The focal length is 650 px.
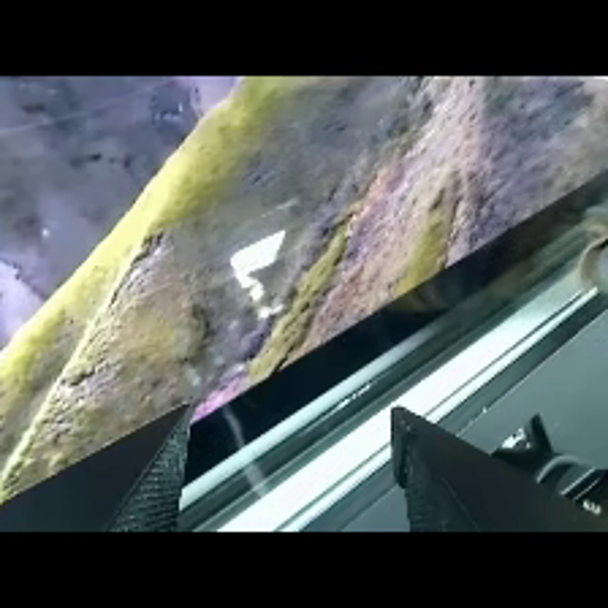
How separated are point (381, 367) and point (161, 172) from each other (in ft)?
0.834

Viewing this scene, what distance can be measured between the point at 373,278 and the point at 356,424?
12.6cm

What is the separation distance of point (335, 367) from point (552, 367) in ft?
0.769

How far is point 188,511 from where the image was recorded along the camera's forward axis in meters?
0.470

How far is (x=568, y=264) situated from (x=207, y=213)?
0.444m

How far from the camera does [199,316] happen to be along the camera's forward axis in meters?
0.470

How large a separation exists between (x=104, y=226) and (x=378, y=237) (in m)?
0.235

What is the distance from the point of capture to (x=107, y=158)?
1.425 ft

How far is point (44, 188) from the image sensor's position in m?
0.415

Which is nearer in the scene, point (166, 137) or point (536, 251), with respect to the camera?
point (166, 137)

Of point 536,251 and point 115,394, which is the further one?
point 536,251

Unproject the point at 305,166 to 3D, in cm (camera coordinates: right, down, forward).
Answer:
(1.7, -11.4, 50.2)

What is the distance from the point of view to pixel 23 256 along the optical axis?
0.410 metres

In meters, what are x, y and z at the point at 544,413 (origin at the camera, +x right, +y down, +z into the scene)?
(0.249, 0.095, 0.623)

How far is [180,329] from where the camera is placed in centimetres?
46.3

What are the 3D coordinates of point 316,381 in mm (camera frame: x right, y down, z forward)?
(27, 54, 536)

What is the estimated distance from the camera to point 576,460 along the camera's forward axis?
1.993 ft

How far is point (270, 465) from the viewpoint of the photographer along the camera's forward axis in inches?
19.95

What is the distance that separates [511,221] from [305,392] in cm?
29.1

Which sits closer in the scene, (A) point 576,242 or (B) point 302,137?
(B) point 302,137

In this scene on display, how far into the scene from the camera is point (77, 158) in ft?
1.395
